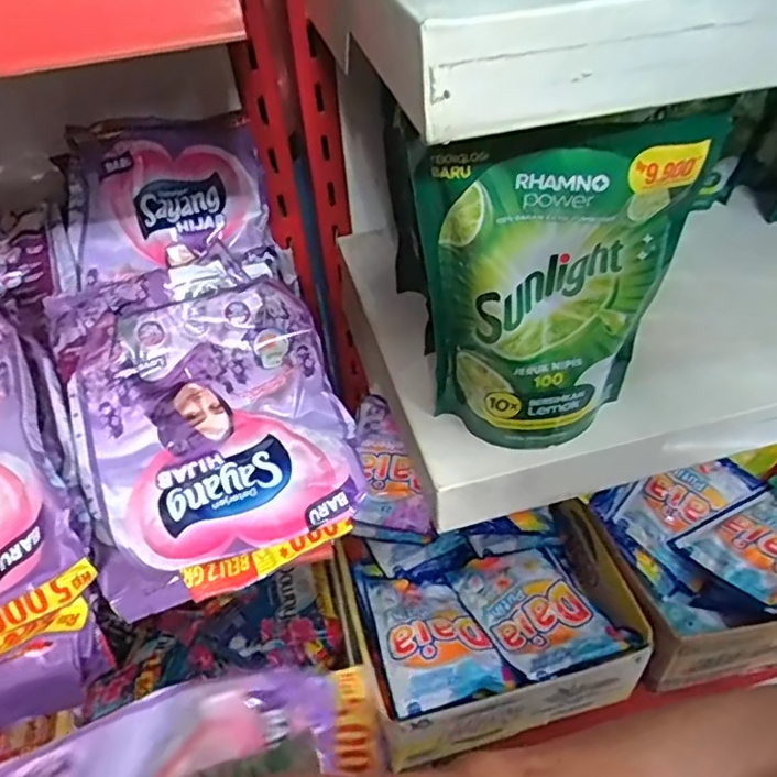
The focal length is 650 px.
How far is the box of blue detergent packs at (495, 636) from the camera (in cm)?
60.2
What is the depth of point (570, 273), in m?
0.34
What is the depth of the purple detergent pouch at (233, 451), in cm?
37.9
